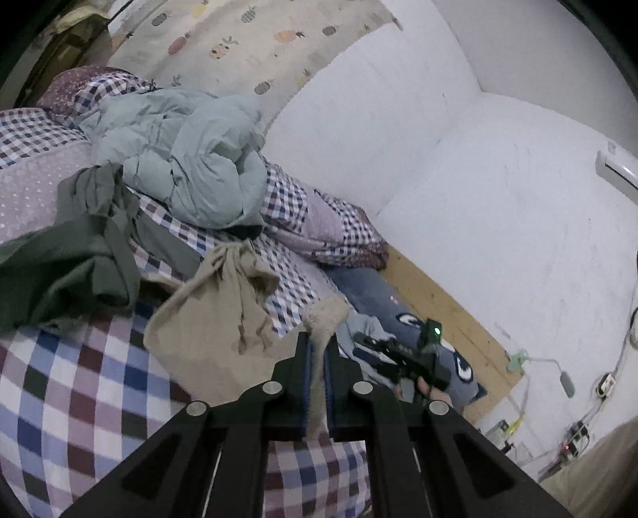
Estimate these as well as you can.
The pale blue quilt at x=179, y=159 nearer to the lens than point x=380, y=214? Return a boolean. true
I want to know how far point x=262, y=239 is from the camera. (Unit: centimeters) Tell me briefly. Roughly 90.2 centimetres.
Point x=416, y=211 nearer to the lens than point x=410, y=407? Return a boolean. false
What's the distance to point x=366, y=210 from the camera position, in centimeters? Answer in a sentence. It's about 173.3 centimetres away.
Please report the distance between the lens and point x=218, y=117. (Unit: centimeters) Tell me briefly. 51.1 centimetres from the camera.
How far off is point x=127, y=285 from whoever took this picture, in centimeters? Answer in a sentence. Its depth is about 18.7 centimetres.
